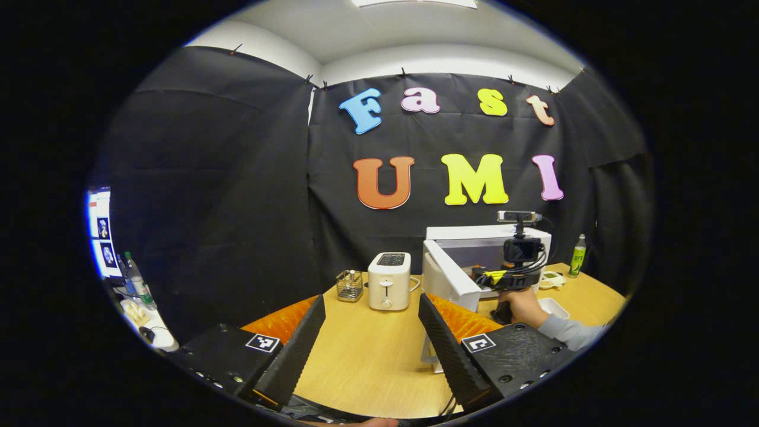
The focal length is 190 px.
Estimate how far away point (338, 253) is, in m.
0.98
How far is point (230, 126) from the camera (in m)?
0.55
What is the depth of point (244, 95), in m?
0.56
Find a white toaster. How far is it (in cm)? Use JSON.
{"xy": [388, 270], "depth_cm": 48.5}
